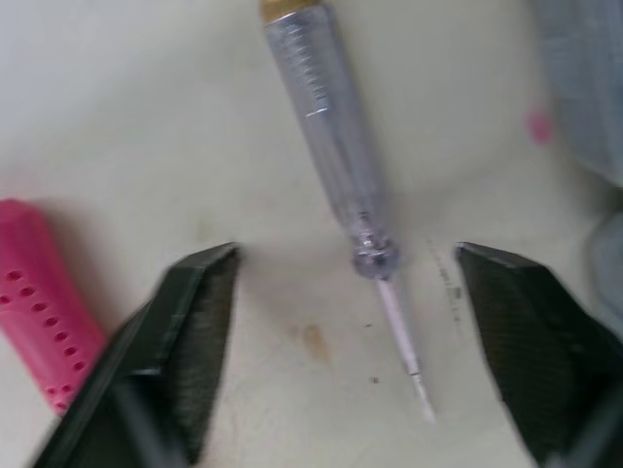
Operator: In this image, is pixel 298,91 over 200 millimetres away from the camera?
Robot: Nope.
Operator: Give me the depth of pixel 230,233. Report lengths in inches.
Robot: About 3.8 inches.
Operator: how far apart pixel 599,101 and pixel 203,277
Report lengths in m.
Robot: About 0.088 metres.
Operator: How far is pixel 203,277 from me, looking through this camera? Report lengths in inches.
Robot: About 3.2 inches.
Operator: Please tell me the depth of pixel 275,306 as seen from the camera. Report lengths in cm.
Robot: About 10.4 centimetres.
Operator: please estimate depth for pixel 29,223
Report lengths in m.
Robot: About 0.086 metres.
